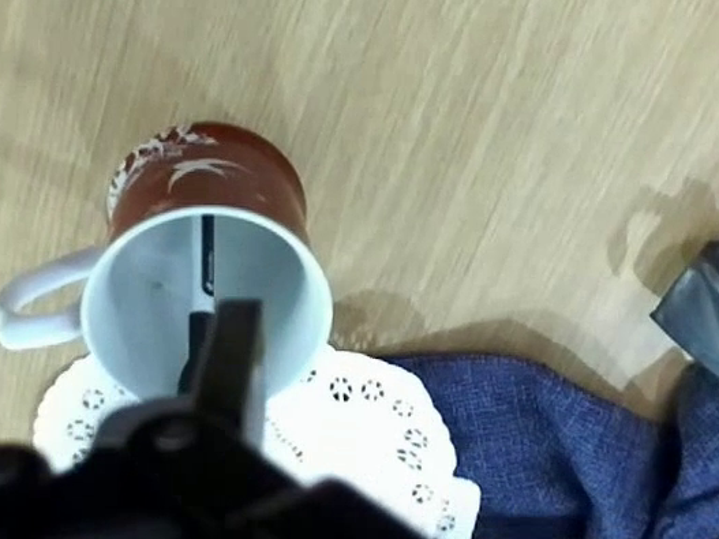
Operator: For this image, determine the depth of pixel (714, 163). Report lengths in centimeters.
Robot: about 48.7cm
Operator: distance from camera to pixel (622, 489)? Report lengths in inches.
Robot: about 20.7in
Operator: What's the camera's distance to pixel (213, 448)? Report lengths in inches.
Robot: about 4.5in
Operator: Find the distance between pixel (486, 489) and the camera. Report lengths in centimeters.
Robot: about 54.6cm
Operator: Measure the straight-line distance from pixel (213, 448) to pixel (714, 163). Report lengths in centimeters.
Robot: about 42.4cm
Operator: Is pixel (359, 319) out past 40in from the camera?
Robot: no
